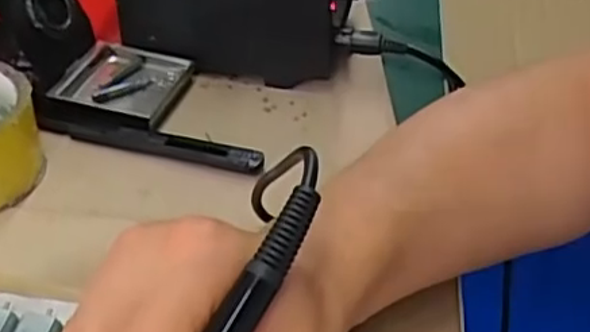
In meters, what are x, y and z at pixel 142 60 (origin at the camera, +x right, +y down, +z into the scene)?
(-0.099, -0.068, 0.487)

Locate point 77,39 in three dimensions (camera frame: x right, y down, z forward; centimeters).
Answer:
(-13.9, -8.1, 48.1)

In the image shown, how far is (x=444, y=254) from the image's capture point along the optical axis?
1.100 feet

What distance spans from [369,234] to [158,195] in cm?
14.9

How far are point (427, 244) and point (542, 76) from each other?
0.126 meters

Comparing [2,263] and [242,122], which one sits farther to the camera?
[242,122]

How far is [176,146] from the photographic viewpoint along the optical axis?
426 millimetres

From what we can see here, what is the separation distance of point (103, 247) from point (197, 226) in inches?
6.04

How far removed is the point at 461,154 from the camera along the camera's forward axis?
344mm

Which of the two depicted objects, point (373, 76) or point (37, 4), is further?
point (373, 76)

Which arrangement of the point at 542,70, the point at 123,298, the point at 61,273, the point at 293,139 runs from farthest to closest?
the point at 293,139
the point at 542,70
the point at 61,273
the point at 123,298

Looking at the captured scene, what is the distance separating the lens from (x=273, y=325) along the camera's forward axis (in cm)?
24.1

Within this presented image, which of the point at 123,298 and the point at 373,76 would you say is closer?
the point at 123,298

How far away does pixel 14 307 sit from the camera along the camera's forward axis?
1.087 feet

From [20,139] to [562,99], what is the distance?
0.269 meters

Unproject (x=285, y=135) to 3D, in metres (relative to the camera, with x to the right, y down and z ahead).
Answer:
(-0.006, -0.018, 0.456)

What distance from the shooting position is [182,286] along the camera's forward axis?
22.5cm

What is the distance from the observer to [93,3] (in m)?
0.484

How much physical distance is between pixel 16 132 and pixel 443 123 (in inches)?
8.29

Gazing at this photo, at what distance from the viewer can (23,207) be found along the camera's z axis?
0.391 m

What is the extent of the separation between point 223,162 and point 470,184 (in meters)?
0.148

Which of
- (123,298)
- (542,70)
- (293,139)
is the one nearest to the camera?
(123,298)

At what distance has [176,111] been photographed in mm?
451
